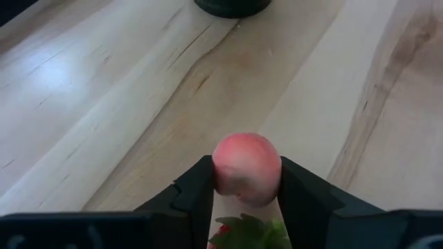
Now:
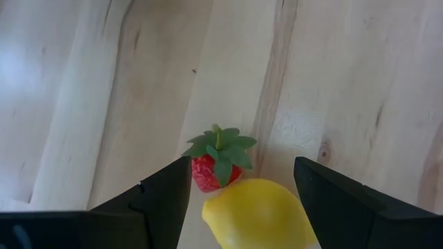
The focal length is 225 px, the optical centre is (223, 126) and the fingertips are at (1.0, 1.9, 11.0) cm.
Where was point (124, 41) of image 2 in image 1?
[188, 81]
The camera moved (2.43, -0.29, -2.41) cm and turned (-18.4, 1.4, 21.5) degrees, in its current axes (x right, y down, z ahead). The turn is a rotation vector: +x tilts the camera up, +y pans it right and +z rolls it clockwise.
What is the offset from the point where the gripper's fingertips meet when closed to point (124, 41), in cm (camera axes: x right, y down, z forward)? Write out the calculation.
In image 1: (188, 81)
Lens distortion: small
Without the rotation = (188, 81) rotated by (18.4, -1.4, -21.5) degrees = (148, 19)
Disparity in x = 148 - 124 = 24 px
Pixels from centre = 148 - 223 = -75 px
Depth = (focal length * move right - pixels from centre * move ahead) / disparity = (225 * 2.43 - (-75) * (-2.41)) / 24 = (546.75 - 180.75) / 24 = 366 / 24 = 15.2 cm
Right of the camera = (x - centre x) * depth / focal length = (124 - 223) * 15.2 / 225 = -6.7 cm
Down from the camera = (y - centre y) * depth / focal length = (41 - 126) * 15.2 / 225 = -5.7 cm
Offset = (right, down, depth) - fingertips = (-6.7, -5.7, 15.2) - (1.0, 1.9, 11.0) = (-7.7, -7.6, 4.2) cm
Between the fingers? no
